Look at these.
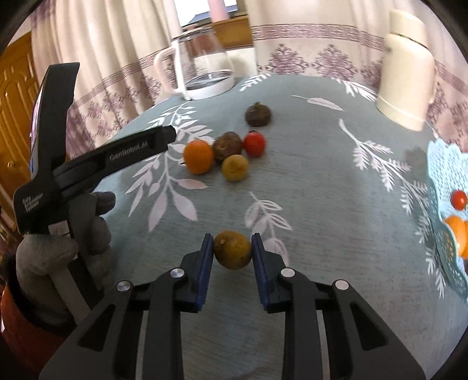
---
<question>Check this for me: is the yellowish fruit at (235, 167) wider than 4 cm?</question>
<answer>No</answer>
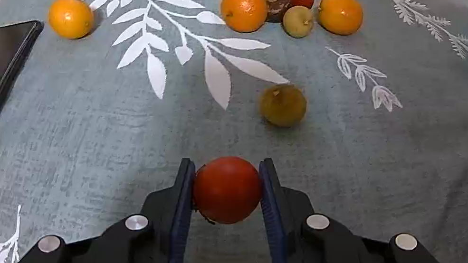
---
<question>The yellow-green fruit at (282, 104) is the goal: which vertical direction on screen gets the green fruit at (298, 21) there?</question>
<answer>Down</answer>
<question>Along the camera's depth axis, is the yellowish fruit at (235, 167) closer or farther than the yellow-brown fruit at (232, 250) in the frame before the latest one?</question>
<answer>Farther</answer>
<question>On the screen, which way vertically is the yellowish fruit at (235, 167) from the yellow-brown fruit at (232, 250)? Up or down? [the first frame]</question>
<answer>Up</answer>
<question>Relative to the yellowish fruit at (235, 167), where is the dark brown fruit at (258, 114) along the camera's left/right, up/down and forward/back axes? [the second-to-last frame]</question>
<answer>Right 3.6 cm / up 8.9 cm / forward 6.6 cm</answer>
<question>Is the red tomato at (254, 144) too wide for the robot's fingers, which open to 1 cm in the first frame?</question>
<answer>Yes</answer>
